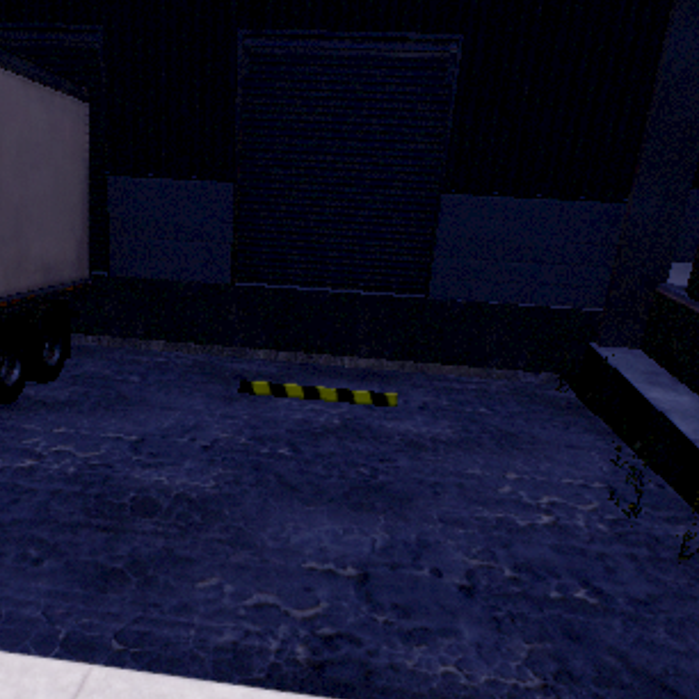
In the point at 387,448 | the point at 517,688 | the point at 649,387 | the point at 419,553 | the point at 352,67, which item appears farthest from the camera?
the point at 352,67

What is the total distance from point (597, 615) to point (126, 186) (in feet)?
29.2

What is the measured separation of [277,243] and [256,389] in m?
2.53

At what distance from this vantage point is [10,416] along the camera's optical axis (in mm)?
8216

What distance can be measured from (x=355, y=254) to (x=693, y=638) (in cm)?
755

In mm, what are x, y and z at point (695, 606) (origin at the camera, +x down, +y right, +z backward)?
(1914, 2487, -5543)

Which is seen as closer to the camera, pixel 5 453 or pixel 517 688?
pixel 517 688

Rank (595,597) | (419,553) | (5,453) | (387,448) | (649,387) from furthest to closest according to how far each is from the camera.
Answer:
1. (649,387)
2. (387,448)
3. (5,453)
4. (419,553)
5. (595,597)

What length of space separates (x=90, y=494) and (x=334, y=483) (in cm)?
237

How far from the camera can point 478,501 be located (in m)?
7.11

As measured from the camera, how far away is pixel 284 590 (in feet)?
16.6

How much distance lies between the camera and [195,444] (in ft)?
25.9

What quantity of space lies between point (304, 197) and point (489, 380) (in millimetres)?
4167

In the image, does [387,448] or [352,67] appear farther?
[352,67]

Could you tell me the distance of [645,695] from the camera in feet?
14.4

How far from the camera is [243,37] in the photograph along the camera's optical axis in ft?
34.8

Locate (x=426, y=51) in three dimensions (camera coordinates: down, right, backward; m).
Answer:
(-3.99, 0.95, -10.79)

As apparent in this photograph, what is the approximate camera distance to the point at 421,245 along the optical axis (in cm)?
1142

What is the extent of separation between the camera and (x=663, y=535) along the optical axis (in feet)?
22.2

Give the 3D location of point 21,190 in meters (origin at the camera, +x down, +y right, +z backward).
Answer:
(-1.88, -3.98, -8.64)

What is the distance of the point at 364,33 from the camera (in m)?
10.5

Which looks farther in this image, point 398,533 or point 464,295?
point 464,295

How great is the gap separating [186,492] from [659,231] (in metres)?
7.68
